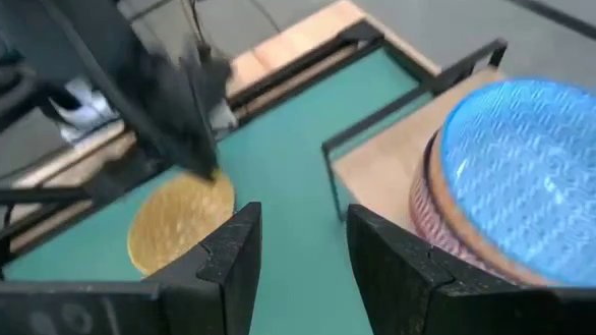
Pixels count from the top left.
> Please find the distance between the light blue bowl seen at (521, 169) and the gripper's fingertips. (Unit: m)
0.154m
